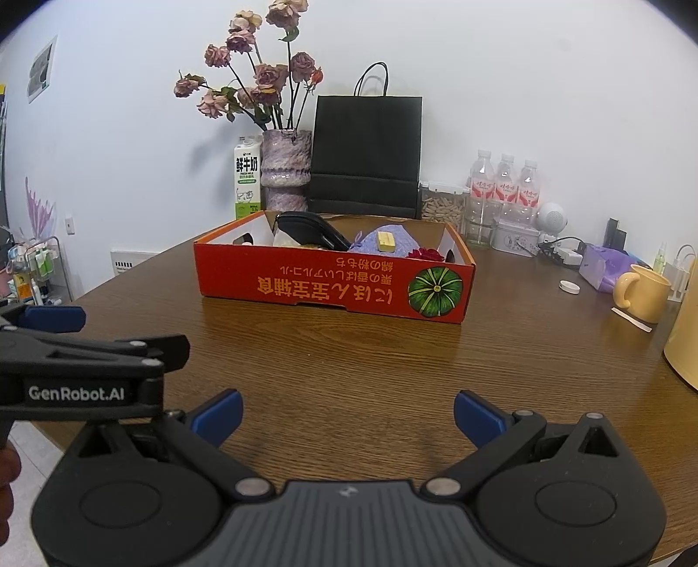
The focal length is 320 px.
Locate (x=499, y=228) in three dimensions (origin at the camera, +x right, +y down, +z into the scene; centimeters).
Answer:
(34.5, -20.0, 67.6)

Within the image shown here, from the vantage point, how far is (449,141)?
0.730m

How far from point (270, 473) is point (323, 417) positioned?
0.204 ft

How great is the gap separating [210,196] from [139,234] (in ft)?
1.386

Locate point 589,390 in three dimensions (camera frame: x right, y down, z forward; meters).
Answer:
(0.243, 0.077, 0.257)

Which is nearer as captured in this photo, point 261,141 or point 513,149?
point 513,149

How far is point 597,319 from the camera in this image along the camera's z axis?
1.305ft

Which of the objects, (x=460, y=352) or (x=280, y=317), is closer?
(x=460, y=352)

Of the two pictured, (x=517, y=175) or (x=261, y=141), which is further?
(x=261, y=141)

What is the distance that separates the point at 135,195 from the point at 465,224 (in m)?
1.189

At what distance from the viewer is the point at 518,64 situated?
57.3 cm

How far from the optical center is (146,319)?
34.6 centimetres

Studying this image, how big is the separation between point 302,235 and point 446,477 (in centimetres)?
39.3

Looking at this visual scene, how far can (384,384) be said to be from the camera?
0.269 metres

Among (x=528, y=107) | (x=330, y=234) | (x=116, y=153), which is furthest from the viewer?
(x=116, y=153)

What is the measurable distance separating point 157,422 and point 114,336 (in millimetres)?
316

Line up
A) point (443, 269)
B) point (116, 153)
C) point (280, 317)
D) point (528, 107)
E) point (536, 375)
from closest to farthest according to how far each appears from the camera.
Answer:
point (536, 375), point (443, 269), point (280, 317), point (528, 107), point (116, 153)

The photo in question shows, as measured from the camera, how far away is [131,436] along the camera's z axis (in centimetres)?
7.2

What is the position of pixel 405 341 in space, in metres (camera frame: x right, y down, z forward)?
(0.057, 0.027, 0.330)

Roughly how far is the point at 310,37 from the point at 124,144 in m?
0.839

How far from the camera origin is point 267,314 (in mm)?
369

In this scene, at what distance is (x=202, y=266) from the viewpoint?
0.379m

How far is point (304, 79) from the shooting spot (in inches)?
23.23
